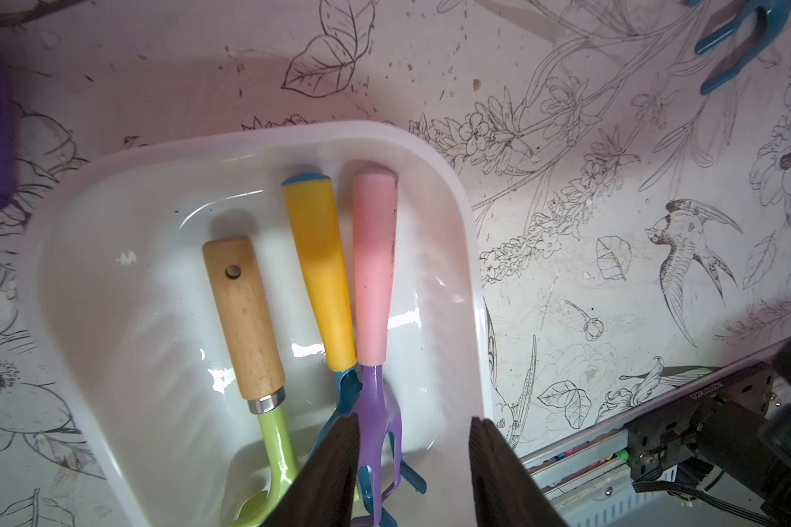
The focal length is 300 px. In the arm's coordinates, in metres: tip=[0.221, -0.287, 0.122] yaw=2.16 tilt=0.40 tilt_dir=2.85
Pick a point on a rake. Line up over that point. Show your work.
Rake: pixel (372, 279)
Spot straight below the gripper: (374, 332)
Error right in the image ≈ 0.000 m
Error up in the image ≈ 0.029 m
Image right, in the arm's axes = (cos(yaw), sin(yaw)) = (cos(2.16), sin(2.16)) = (-0.556, 0.831)
Image up, in the arm's axes = (-sin(yaw), cos(yaw)) = (-0.831, -0.556)
Move = error right × image right + error up × image up = 0.000 × (-0.556, 0.831) + 0.029 × (-0.831, -0.556) = (-0.024, -0.016) m
Target = tip + move = (0.221, -0.287) + (-0.024, -0.016) = (0.197, -0.303) m
Distance to move = √((-0.024)² + (-0.016)²) = 0.029 m
Lined up before the move (within 0.02 m)? 0.029 ≥ 0.02, so no
